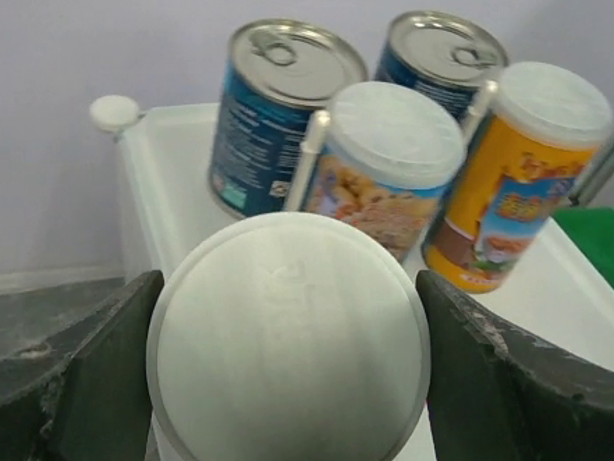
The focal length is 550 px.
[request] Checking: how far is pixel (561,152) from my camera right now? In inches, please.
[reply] 11.0
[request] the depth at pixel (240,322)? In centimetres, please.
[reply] 12.2
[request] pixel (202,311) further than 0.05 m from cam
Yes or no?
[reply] yes
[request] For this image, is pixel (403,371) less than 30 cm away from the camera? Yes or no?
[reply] yes
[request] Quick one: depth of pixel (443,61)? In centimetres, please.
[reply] 36.3
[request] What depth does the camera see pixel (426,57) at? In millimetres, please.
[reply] 359
